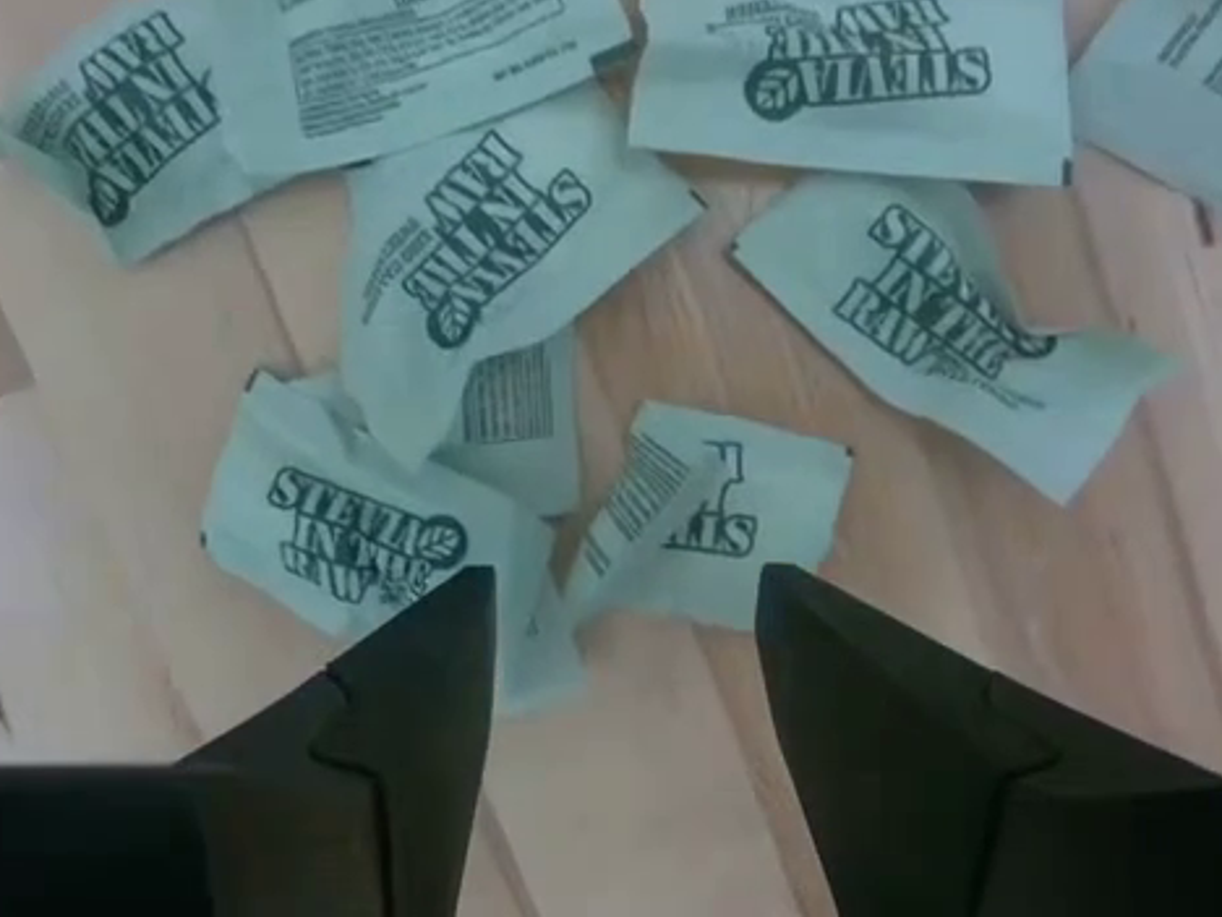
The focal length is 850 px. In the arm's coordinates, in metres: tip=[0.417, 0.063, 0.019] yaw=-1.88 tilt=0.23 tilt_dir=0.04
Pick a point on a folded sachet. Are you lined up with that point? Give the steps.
Folded sachet: at (708, 510)
Spot straight below the gripper: (628, 543)
Gap right in the picture ≈ 0.012 m
Gap up in the picture ≈ 0.005 m
Picture right, in the arm's axes = (cos(yaw), sin(yaw)) = (cos(-1.88), sin(-1.88)) = (-0.304, -0.953)
Picture up, in the arm's axes = (-sin(yaw), cos(yaw)) = (0.953, -0.304)
Move = gap right × picture right + gap up × picture up = 0.012 × (-0.304, -0.953) + 0.005 × (0.953, -0.304) = (0.001, -0.013) m
Target = tip + move = (0.417, 0.063) + (0.001, -0.013) = (0.418, 0.050) m
Distance to move = √(0.001² + (-0.013)²) = 0.013 m
Lined up (within 0.02 m)? 0.013 < 0.02, so yes
